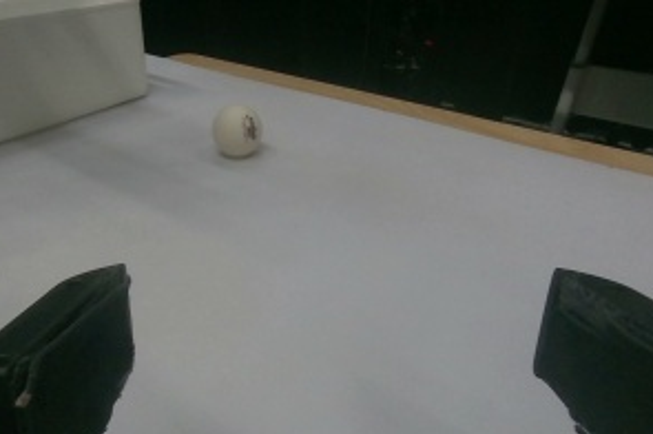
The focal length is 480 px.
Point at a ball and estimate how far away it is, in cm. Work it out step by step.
Pixel: (240, 129)
Endpoints: (237, 107), (237, 158)
Size in pixels = 158 - 107 = 51 px
Real size: about 3.9 cm
Distance from the camera = focal length * real size / size in pixels = 480 * 3.9 / 51 = 36.7 cm
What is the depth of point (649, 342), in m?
0.063
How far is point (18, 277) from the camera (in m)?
0.272
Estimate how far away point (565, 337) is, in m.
0.078
